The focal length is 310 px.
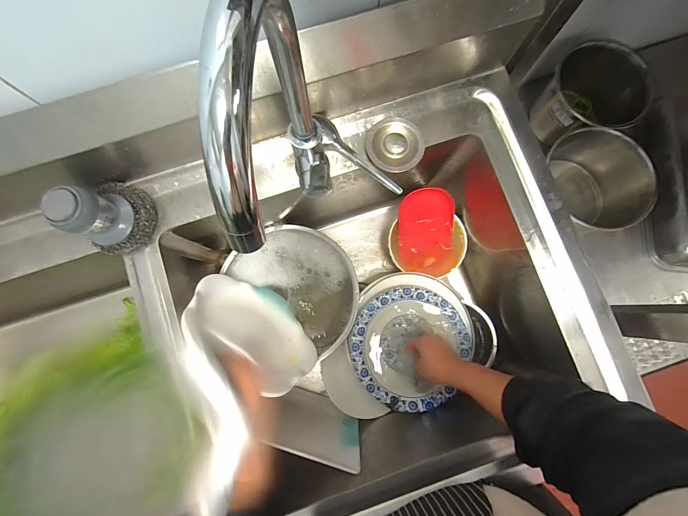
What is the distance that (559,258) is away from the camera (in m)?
0.43

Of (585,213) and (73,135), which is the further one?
(585,213)

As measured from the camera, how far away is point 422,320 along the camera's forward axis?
1.914ft

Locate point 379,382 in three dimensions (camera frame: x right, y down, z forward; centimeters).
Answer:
(6.4, 22.3, 54.8)

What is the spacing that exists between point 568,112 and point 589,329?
0.36m

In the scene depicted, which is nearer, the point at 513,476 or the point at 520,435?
the point at 520,435

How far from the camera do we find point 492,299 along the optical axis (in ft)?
2.10

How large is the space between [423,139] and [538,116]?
0.29 m

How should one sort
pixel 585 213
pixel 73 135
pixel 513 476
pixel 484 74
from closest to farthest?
1. pixel 73 135
2. pixel 513 476
3. pixel 484 74
4. pixel 585 213

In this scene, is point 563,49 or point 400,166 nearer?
point 400,166

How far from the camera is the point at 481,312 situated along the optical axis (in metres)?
0.61

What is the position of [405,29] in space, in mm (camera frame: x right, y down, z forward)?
(71, -263, 352)

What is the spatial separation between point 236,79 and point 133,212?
0.36 m

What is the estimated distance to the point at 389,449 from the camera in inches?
19.06

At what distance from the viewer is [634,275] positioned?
0.56 meters

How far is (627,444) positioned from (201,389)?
0.45 metres

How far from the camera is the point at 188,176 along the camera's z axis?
0.44 m

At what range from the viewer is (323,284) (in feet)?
1.93

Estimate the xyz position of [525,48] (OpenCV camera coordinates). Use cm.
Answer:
(27.0, -31.1, 45.5)

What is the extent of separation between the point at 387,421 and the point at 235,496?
1.068ft

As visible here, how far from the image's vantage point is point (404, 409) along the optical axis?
0.54 metres

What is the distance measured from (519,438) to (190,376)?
411mm

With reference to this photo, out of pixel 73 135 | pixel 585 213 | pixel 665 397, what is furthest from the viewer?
pixel 665 397
